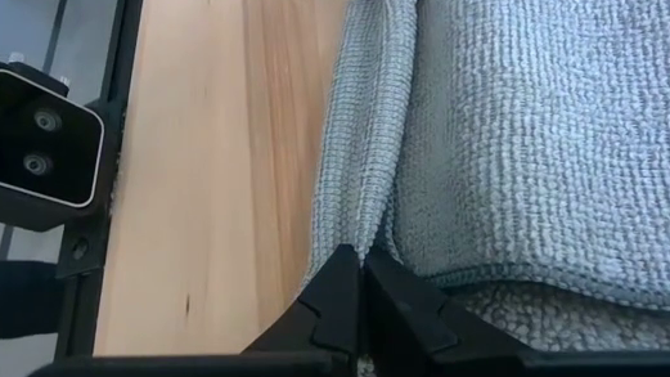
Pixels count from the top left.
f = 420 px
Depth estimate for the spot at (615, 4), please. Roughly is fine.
Roughly 4 in

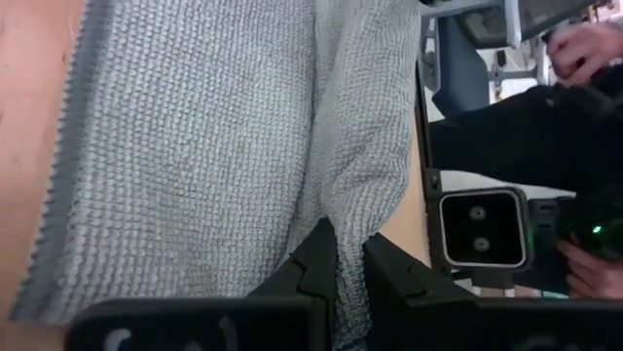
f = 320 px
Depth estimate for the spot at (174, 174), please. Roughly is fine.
Roughly 3 in

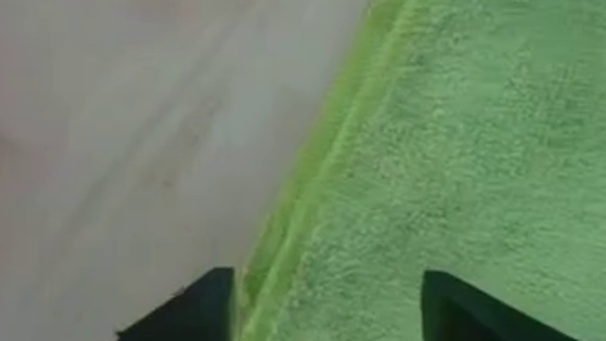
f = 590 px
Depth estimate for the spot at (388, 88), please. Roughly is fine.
Roughly 6 in

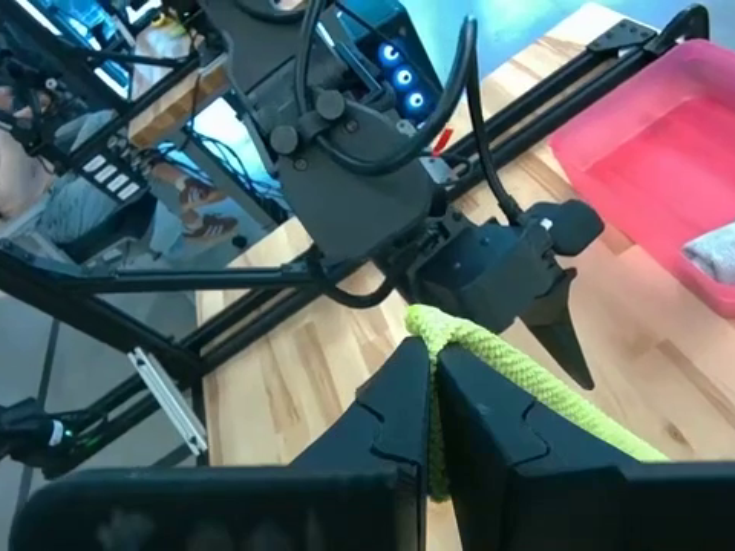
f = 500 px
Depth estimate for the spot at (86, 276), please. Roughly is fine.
Roughly 23 in

